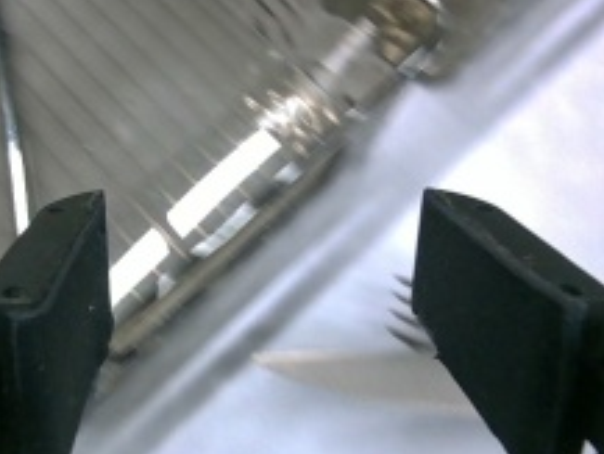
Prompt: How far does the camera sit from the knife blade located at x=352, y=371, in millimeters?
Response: 180 millimeters

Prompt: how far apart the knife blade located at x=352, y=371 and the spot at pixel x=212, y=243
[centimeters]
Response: 6.4 centimeters

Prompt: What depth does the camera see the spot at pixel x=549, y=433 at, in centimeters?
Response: 7.9 centimeters

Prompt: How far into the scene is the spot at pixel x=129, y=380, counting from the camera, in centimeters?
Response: 19.2 centimeters

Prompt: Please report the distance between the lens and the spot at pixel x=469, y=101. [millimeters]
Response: 234 millimeters

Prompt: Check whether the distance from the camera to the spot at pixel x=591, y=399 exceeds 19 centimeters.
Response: no

